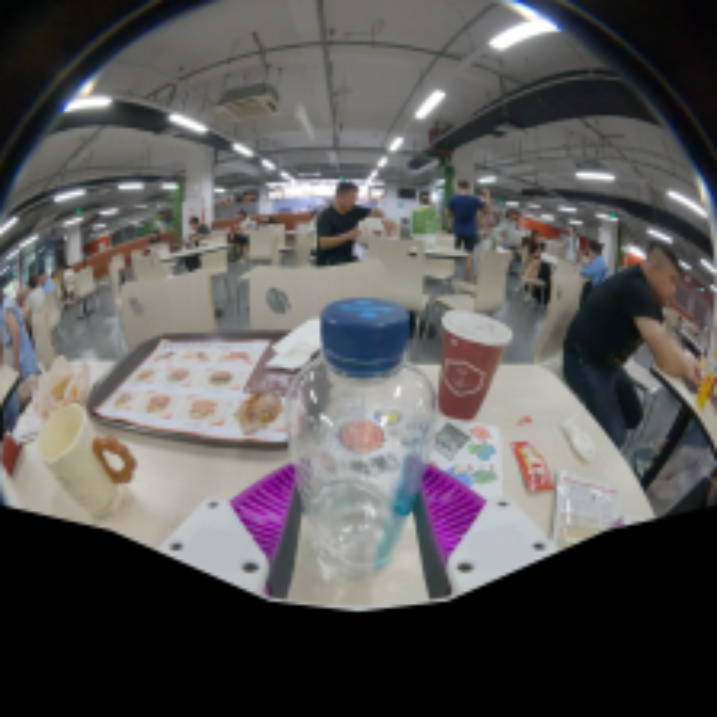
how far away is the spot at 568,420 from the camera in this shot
333mm

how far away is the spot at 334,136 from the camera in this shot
4753mm

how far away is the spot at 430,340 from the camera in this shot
2323mm

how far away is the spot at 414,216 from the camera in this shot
2096mm

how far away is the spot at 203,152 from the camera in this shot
4483mm

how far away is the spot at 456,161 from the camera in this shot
5001mm

